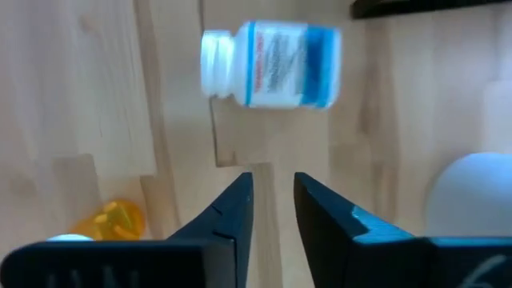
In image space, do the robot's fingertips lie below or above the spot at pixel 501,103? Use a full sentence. The robot's fingertips appear below the spot at pixel 501,103 in the camera image.
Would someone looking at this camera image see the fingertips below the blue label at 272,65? Yes.
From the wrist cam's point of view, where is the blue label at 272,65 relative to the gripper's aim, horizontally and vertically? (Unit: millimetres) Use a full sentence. Aligning the claw with the blue label at 272,65 in the gripper frame takes 2 mm to the left and 46 mm up.
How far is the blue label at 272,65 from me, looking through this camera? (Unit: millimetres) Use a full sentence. The blue label at 272,65 lies at roughly 138 mm from the camera.
